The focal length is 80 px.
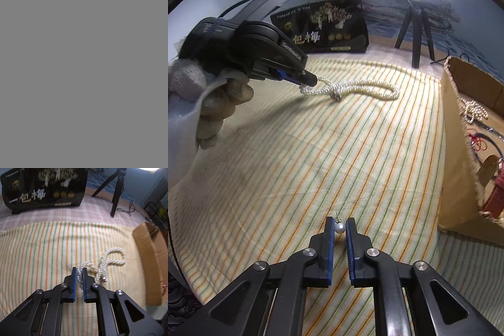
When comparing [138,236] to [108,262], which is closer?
[108,262]

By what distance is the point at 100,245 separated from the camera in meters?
0.177

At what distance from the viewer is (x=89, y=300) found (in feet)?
0.215

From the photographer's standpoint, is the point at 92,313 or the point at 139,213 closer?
the point at 92,313

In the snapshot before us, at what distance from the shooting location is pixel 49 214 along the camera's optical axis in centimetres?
17.9

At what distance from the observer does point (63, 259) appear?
0.479 feet

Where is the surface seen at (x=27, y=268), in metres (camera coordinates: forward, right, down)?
(0.120, -0.105, 0.031)

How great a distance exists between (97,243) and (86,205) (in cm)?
14.4

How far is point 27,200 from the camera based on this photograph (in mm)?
139

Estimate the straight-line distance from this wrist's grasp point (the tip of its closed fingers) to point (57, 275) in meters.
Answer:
0.040

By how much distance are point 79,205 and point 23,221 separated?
0.176m

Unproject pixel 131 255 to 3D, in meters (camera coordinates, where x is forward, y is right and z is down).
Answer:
(0.194, 0.131, 0.009)

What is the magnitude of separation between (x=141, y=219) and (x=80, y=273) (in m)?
0.434

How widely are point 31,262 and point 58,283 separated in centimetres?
6.5

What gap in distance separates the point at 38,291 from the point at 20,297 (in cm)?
9.2

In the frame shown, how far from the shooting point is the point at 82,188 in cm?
16.5

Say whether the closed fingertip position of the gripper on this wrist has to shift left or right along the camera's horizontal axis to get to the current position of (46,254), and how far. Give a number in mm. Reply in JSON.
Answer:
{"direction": "left", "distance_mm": 62}

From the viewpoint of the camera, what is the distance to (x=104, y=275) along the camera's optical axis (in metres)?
0.145

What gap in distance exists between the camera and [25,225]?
0.144 m

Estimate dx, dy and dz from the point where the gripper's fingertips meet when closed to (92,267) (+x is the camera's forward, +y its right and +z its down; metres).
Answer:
(0.015, 0.025, -0.001)

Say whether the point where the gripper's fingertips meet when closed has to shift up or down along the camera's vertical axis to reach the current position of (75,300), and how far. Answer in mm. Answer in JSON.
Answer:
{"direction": "down", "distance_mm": 56}

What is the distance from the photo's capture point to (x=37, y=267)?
12.7cm

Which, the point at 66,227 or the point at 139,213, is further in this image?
the point at 139,213

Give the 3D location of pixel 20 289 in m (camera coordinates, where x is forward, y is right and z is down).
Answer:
(0.100, -0.115, 0.071)

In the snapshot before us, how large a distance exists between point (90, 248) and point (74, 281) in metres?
0.096

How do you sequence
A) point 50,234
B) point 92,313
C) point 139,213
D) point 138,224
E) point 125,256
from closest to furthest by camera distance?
point 92,313 < point 50,234 < point 125,256 < point 138,224 < point 139,213

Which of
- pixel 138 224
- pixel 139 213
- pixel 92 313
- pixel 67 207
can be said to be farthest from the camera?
pixel 139 213
